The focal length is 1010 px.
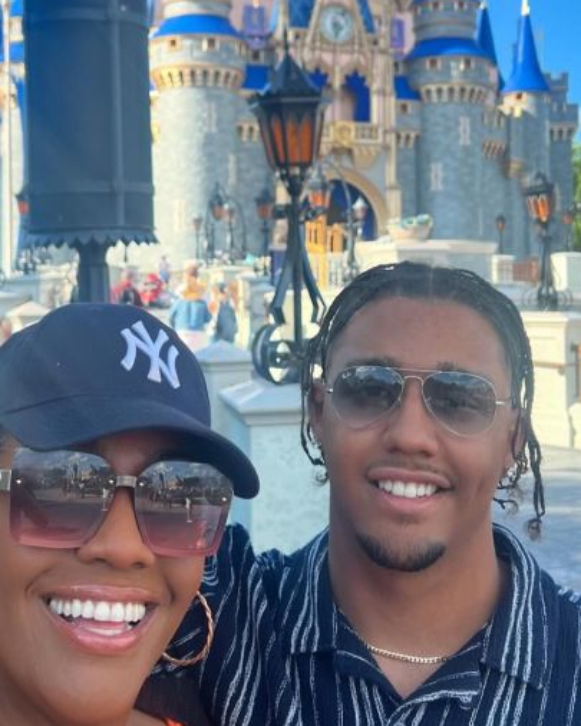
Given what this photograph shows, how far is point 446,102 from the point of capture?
41549 millimetres

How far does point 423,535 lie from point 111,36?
2.67 meters

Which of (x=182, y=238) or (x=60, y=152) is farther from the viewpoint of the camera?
(x=182, y=238)

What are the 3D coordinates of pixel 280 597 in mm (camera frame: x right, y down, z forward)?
(-18, 404, 1790)

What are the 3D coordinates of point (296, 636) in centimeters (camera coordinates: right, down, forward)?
(1, 44, 167)

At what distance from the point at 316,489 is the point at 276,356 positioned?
82 centimetres

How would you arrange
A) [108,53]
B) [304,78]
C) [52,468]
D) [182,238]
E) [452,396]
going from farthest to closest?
1. [182,238]
2. [304,78]
3. [108,53]
4. [452,396]
5. [52,468]

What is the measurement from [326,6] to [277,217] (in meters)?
33.0

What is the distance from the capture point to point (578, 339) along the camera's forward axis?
1396cm

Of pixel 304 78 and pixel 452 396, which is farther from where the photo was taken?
pixel 304 78

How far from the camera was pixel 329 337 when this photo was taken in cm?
185

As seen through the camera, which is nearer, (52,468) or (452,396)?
(52,468)

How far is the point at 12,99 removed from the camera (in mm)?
40530

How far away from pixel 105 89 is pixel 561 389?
36.1 ft

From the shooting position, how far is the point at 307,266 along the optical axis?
6826mm

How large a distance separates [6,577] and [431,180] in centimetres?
4142

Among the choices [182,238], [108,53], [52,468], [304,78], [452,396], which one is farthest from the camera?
[182,238]

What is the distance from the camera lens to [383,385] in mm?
1656

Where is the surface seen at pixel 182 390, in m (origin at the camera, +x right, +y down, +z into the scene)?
(-0.14, 0.03, 1.28)

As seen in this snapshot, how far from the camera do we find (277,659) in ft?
5.56

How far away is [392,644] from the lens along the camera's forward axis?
1647mm

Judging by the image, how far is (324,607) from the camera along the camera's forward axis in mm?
1674

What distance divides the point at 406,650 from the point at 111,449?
2.19 feet
